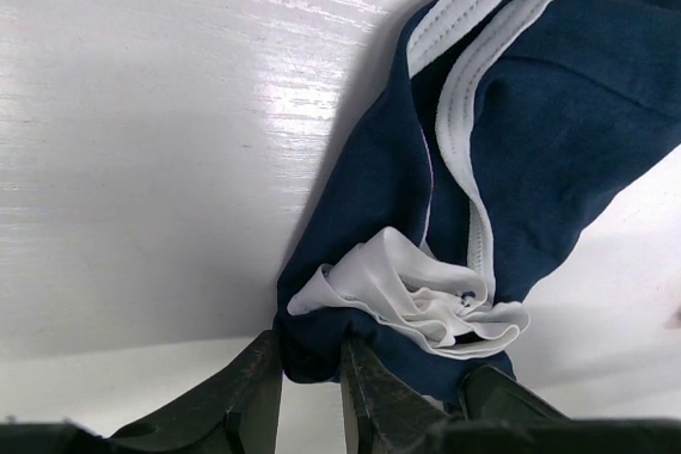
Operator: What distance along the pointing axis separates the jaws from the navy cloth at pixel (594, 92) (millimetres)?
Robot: 31
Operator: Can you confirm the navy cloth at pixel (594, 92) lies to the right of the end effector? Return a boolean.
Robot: True
